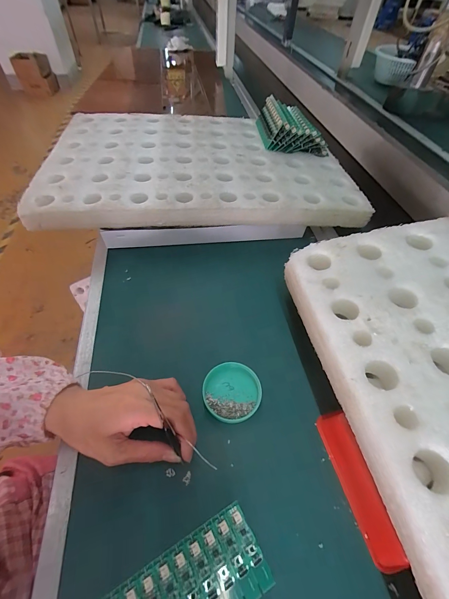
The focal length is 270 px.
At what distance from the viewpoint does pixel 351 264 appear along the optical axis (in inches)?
12.13

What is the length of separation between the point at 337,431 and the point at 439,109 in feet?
3.621

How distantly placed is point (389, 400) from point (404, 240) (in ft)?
0.658

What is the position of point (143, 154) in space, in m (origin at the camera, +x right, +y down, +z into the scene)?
(-0.153, -0.272, 0.509)

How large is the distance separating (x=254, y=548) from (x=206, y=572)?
0.043 m

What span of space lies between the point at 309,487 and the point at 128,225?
1.348ft

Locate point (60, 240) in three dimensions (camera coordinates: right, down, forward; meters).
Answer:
(-0.970, -0.348, 1.603)

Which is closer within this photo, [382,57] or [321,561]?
[321,561]

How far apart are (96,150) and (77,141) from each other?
5.7 centimetres

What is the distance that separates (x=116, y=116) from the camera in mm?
603

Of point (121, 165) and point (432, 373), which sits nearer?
point (432, 373)

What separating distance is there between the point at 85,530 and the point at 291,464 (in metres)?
0.197

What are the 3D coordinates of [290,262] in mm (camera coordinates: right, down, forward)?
(81, -46, 331)

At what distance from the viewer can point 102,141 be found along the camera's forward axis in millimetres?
534

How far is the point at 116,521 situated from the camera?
0.243 m

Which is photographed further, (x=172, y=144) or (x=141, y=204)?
(x=172, y=144)

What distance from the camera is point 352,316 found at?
0.265 metres

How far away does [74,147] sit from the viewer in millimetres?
527

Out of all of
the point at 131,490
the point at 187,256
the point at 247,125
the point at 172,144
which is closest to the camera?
the point at 131,490

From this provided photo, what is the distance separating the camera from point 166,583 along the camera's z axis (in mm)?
221

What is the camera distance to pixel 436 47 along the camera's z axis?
2.480 ft

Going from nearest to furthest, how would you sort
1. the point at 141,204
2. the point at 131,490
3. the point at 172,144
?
the point at 131,490
the point at 141,204
the point at 172,144

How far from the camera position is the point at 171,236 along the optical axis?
0.451 m
